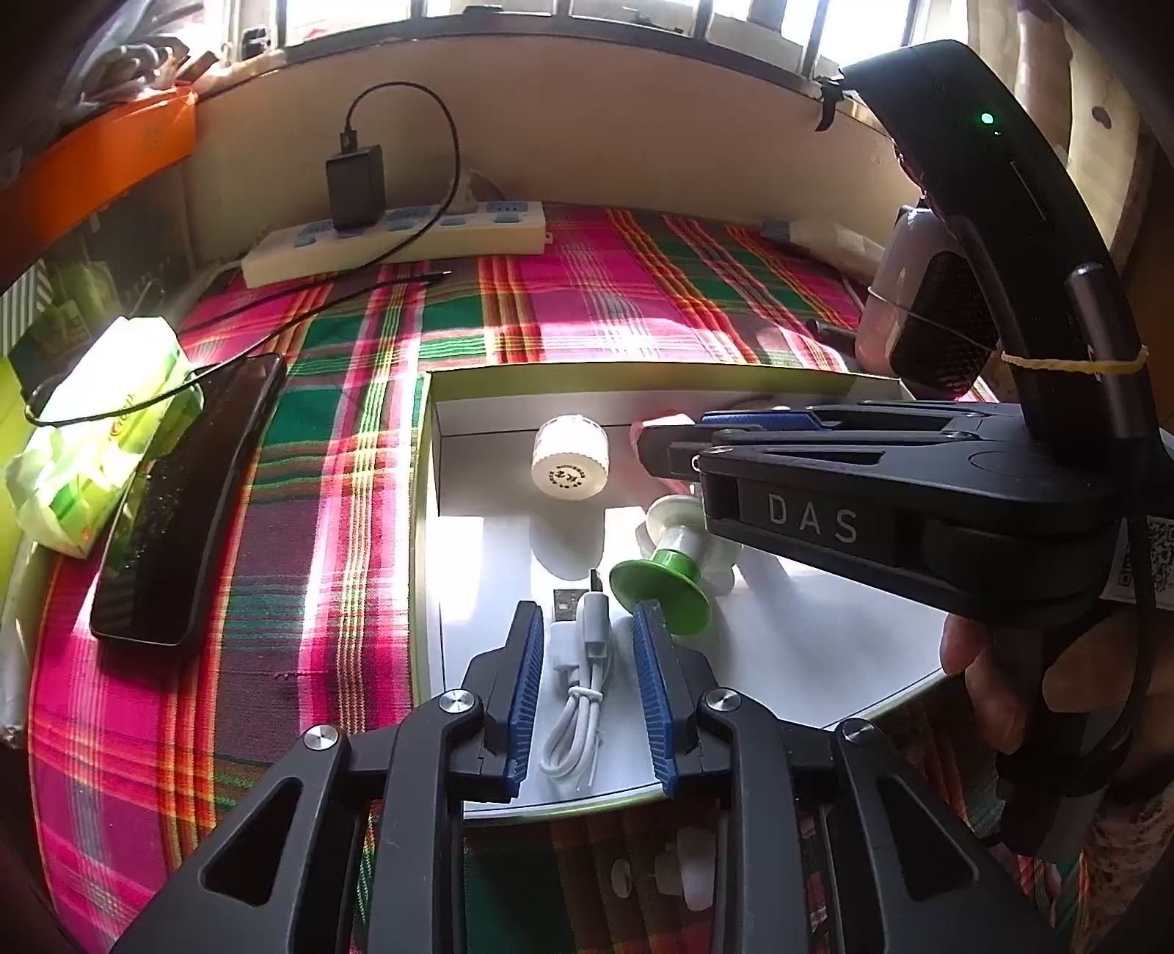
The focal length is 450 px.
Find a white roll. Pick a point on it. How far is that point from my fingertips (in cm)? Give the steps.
Where the fingertips would meet: pixel (585, 616), depth ≈ 13.1 cm
White roll: pixel (569, 468), depth ≈ 15.6 cm
Forward = object depth − fingertip depth = 15.6 − 13.1 = 2.5 cm
Right of the fingertips ≈ -0.6 cm
Down from the fingertips ≈ -4.5 cm
Straight-line distance = √(forward² + right² + down²) = √(2.5² + (-0.6)² + (-4.5)²) = 5.2 cm
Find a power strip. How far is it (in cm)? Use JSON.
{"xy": [499, 227], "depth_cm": 28.8}
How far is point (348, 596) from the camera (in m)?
0.138
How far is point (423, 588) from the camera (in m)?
0.124
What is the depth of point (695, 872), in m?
0.079
